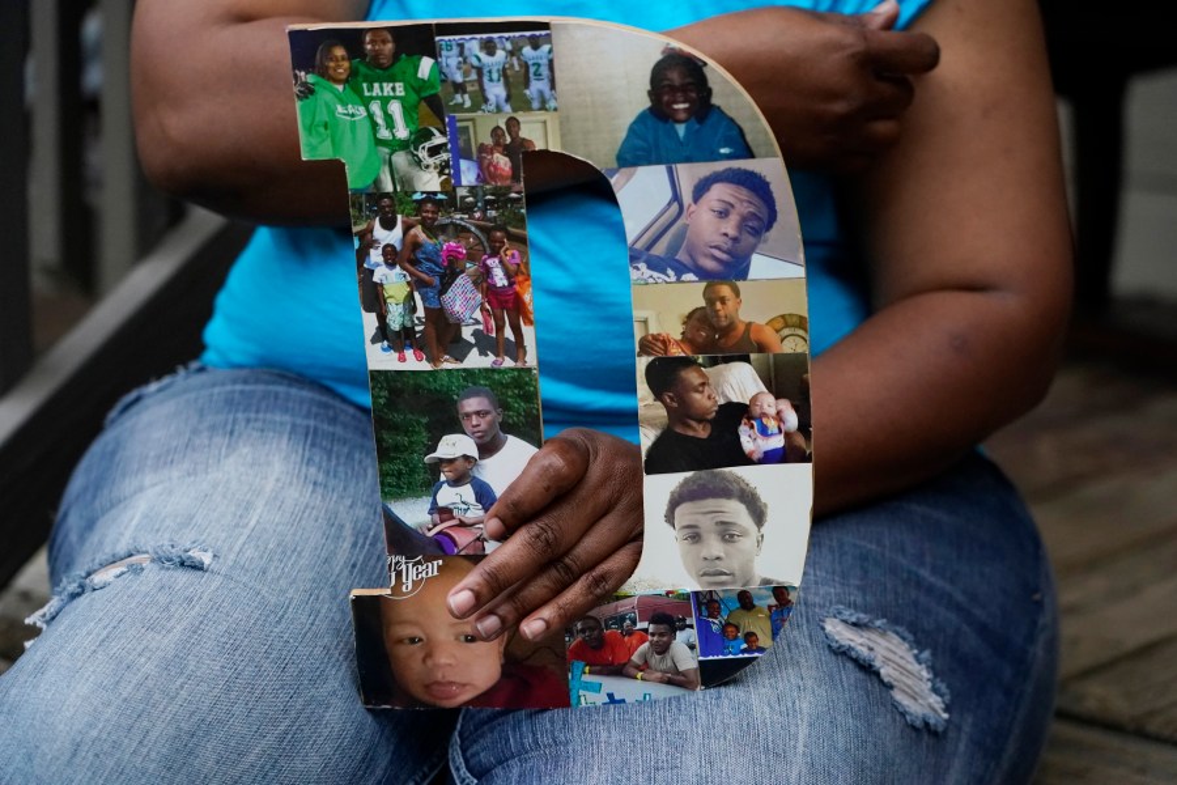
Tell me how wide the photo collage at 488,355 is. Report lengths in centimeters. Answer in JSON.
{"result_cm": 22.3}
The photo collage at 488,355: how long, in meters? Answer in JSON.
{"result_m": 0.350}
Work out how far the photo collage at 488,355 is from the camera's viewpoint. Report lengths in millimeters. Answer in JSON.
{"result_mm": 1008}
